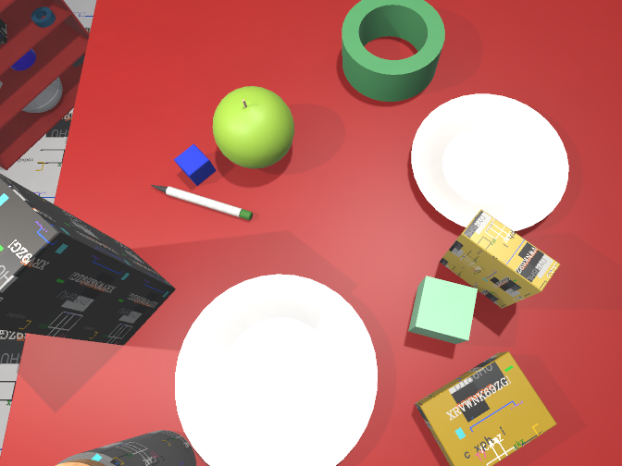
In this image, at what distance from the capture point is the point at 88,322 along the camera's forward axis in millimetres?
362

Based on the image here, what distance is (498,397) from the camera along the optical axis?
0.365m

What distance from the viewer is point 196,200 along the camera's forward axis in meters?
0.472

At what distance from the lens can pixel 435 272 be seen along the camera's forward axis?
43.5 cm

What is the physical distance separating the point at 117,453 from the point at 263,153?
27.7 centimetres

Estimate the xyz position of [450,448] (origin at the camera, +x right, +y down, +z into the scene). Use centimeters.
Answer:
(11.7, 18.1, 35.6)

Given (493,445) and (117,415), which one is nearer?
(493,445)

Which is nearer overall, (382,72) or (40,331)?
(40,331)

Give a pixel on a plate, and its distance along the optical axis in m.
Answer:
(490, 161), 0.463 m

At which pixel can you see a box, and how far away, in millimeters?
(35, 268), 277 millimeters

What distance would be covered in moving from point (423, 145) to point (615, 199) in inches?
8.32

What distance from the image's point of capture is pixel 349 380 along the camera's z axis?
0.400m

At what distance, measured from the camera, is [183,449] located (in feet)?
1.252

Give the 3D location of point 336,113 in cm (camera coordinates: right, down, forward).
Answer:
(3.0, -13.9, 50.2)

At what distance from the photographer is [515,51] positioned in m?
0.509

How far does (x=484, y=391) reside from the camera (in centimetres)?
36.7

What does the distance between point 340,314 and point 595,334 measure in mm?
248

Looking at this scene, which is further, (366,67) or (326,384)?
(366,67)

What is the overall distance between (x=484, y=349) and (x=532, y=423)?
0.245ft
